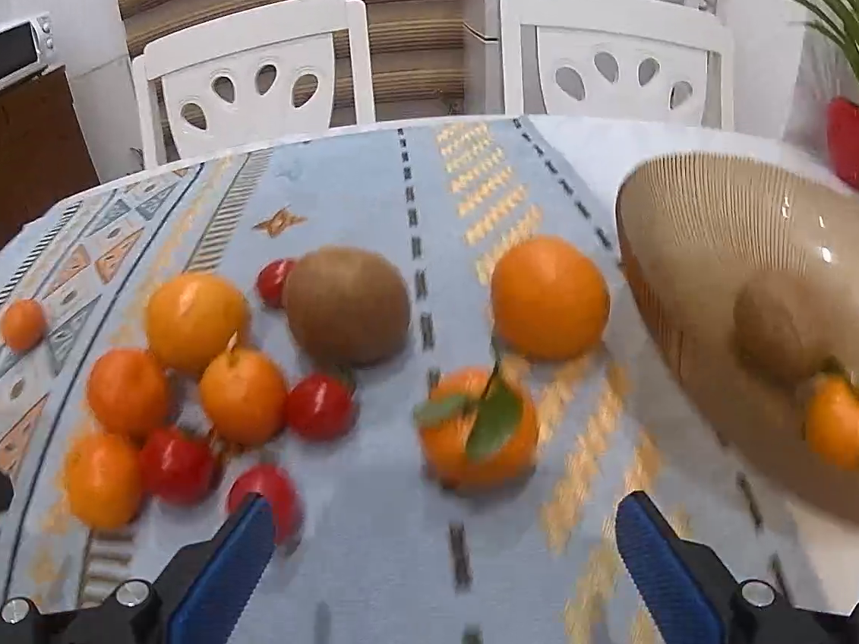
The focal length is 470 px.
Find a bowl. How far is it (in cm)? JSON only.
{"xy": [702, 224], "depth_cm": 24.9}
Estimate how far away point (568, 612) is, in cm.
14.6
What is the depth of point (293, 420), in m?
0.186
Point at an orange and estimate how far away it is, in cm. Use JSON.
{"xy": [550, 295], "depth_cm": 19.3}
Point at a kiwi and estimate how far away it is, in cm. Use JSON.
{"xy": [343, 295], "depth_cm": 19.3}
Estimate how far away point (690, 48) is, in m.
0.492
